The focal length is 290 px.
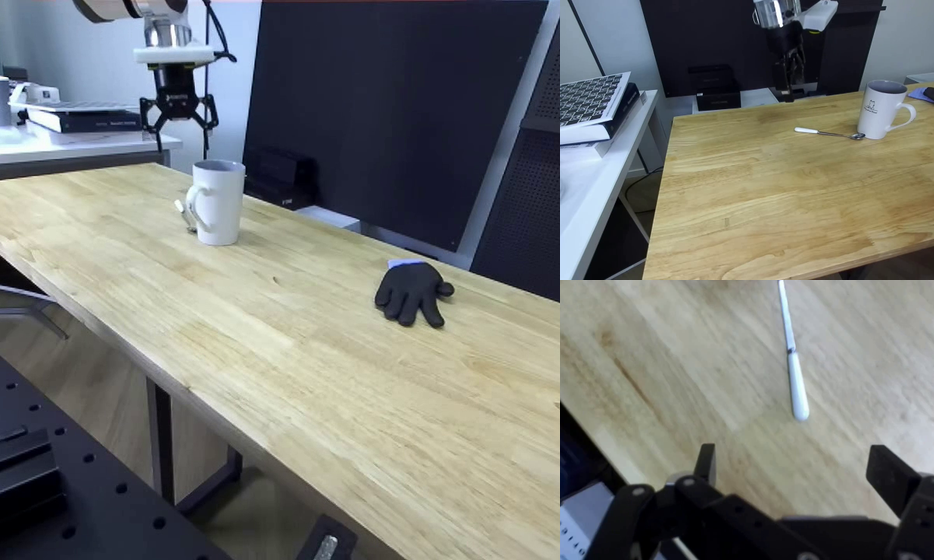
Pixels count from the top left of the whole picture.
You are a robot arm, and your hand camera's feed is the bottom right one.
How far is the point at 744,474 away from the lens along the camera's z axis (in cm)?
27.5

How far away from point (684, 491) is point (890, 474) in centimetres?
9.7

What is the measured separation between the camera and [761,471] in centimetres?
27.3

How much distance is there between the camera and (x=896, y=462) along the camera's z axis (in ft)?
0.44

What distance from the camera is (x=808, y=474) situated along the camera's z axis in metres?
0.27

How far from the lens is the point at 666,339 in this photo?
0.27m

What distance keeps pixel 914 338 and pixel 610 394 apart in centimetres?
28.1

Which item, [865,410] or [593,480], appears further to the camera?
[593,480]

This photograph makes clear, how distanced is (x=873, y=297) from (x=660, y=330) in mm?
191

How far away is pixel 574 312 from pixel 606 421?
0.357 ft

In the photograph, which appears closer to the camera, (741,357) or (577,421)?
(741,357)

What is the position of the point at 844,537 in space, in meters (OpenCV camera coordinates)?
(0.030, 0.036, 0.088)

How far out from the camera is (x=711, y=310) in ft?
0.85

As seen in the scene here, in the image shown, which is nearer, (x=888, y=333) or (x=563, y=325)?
(x=888, y=333)

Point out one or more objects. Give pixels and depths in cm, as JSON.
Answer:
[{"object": "spoon", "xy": [798, 385], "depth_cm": 25.8}]

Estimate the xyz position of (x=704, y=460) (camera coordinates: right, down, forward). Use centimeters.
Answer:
(-2.0, 1.9, 13.5)

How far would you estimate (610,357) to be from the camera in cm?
27.5

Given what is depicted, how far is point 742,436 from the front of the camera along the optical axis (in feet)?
0.89
